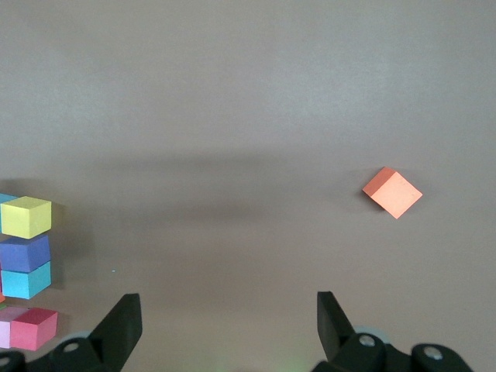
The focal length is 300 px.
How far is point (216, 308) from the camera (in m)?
0.65
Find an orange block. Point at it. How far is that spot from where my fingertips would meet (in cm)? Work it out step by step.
Where the fingertips would meet: pixel (230, 296), depth: about 16.4 cm
Orange block: pixel (388, 189), depth: about 50.8 cm
Forward = object depth - fingertip depth = 50.8 - 16.4 = 34.4 cm
Right of the fingertips: about 24.7 cm
Down from the fingertips: about -5.6 cm
Distance = sqrt(forward^2 + right^2 + down^2) = sqrt(34.4^2 + 24.7^2 + (-5.6)^2) = 42.7 cm
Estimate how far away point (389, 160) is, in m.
0.55
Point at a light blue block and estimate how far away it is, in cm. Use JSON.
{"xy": [25, 286], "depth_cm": 61.0}
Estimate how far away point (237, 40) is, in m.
0.53
